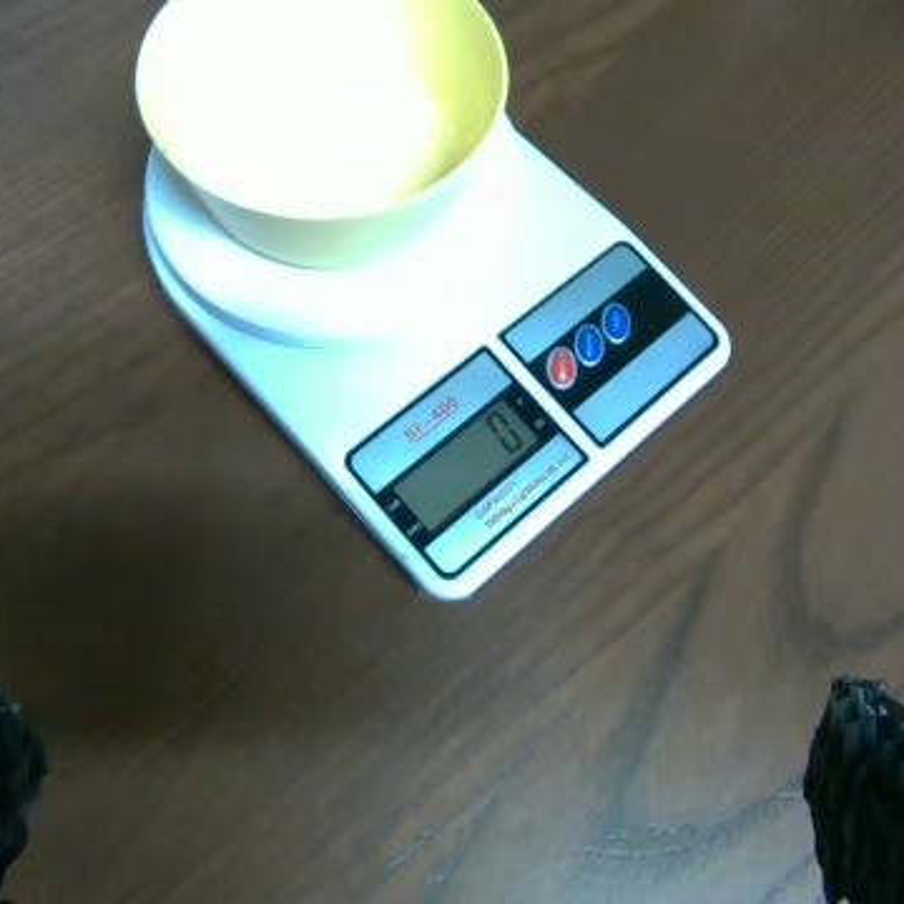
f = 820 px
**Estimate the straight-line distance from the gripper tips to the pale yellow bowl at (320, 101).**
10.4 inches.

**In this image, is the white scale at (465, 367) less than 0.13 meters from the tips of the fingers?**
No.

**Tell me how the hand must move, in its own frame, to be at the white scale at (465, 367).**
0.5 inches to the right / 1.1 inches down / 8.0 inches forward.

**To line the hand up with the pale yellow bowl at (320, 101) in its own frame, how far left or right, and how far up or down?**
1.6 inches to the left / 2.2 inches up.

